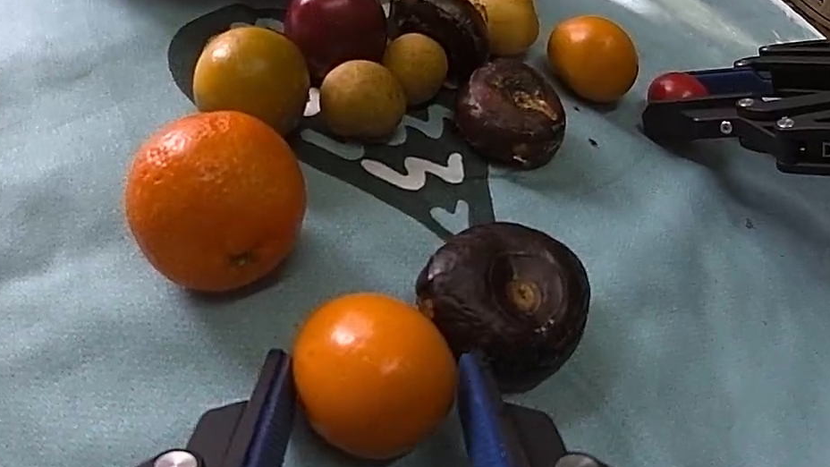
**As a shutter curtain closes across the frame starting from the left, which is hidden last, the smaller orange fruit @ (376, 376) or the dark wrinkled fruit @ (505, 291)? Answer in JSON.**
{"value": "the dark wrinkled fruit"}

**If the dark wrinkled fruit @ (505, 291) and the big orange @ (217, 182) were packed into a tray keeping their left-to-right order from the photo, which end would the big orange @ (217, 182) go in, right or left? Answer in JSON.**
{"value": "left"}

